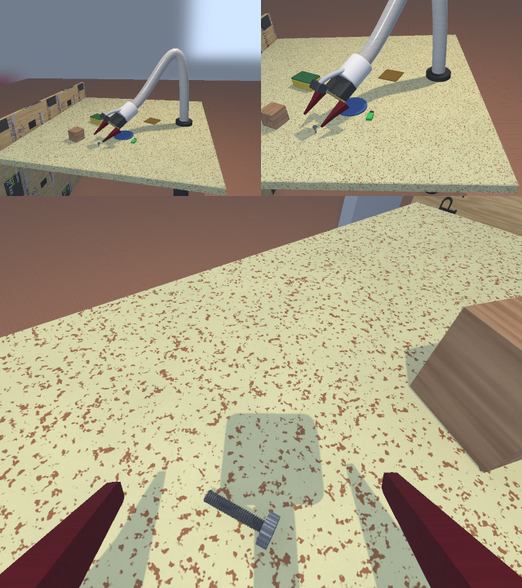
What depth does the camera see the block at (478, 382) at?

11.7 cm

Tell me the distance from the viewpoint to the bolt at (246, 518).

10.1 cm

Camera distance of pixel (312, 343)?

17.6 cm

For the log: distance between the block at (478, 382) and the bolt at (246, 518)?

10.9 cm

